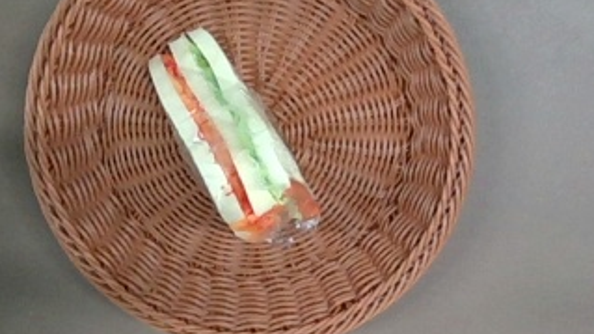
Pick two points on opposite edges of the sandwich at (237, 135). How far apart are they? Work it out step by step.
Actual size ≈ 5.2 cm
Edges: (192, 161), (269, 118)
Size in the image = sqrt((269 - 192)^2 + (161 - 118)^2) = 88 px
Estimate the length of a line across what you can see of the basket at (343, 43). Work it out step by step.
Actual size ≈ 29.1 cm
Edges: (36, 54), (463, 196)
Size in the image = sqrt((463 - 36)^2 + (196 - 54)^2) = 450 px
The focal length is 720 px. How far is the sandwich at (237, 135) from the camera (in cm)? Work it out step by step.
Distance = focal length * actual size / size in the image = 720 * 5.2 / 88 = 42.5 cm
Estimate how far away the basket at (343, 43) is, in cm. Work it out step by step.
Distance = focal length * actual size / size in the image = 720 * 29.1 / 450 = 46.6 cm
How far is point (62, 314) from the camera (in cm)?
56.0
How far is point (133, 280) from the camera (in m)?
0.51
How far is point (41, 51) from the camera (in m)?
0.46
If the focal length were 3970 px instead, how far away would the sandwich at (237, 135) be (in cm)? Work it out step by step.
Distance = focal length * actual size / size in the image = 3970 * 5.2 / 88 = 234.6 cm
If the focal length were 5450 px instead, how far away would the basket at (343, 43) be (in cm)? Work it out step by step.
Distance = focal length * actual size / size in the image = 5450 * 29.1 / 450 = 352.4 cm
